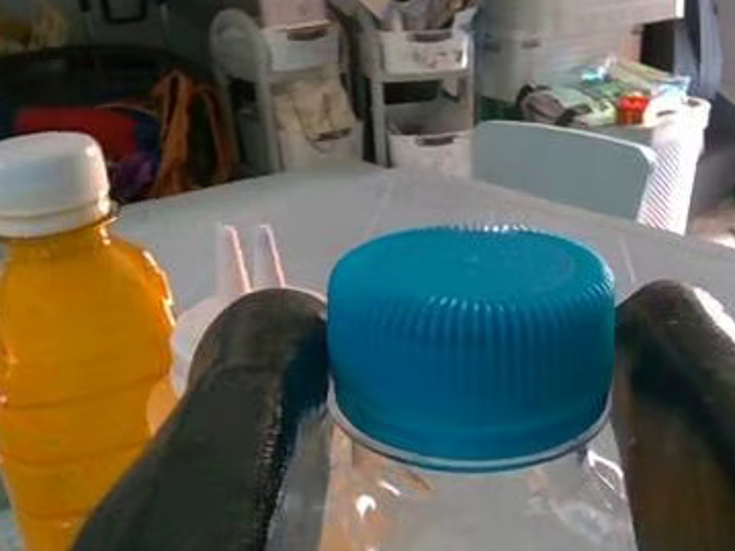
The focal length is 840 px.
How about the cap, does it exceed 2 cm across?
yes
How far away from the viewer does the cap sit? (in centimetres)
The z-distance from the camera to the cap is 8.4 cm.
